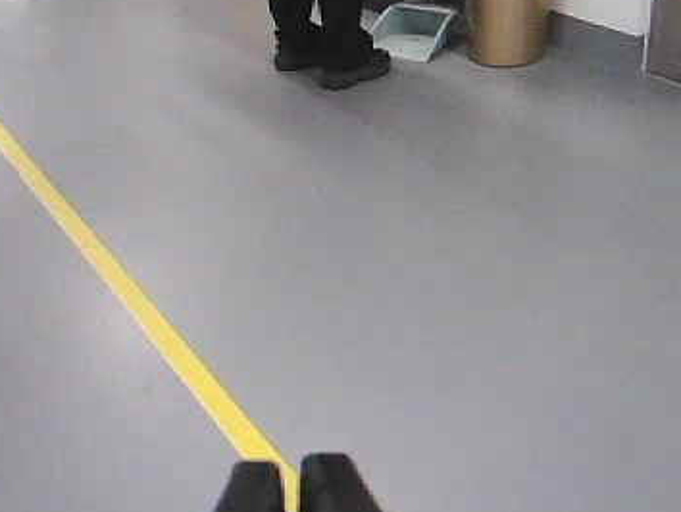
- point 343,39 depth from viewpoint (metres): 2.90
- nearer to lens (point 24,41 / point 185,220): point 185,220
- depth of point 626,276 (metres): 1.97
